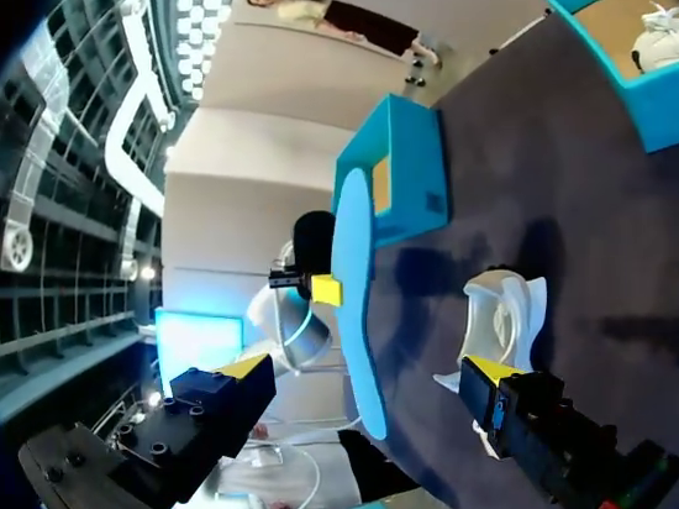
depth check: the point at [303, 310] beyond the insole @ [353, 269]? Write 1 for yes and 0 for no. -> 1
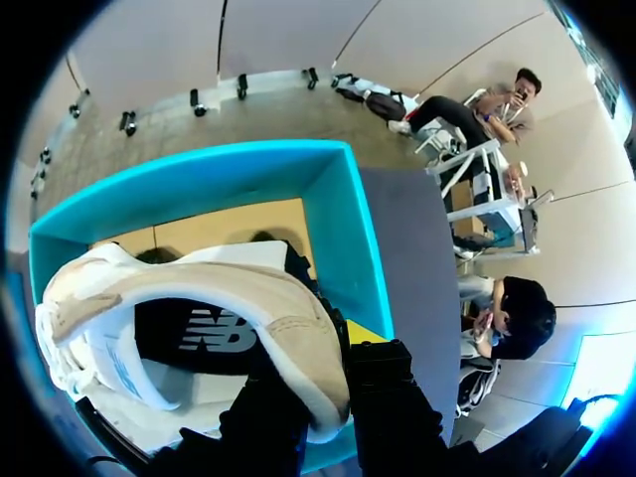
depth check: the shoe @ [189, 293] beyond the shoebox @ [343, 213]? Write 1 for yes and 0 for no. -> 0
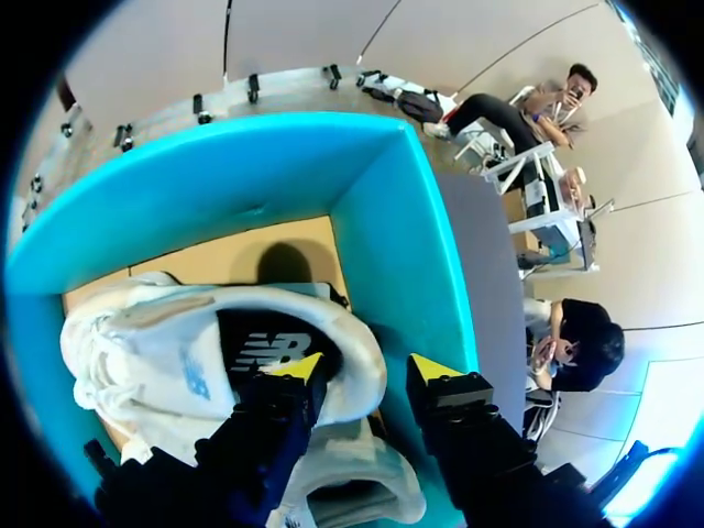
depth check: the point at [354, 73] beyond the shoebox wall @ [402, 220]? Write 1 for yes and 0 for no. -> 1
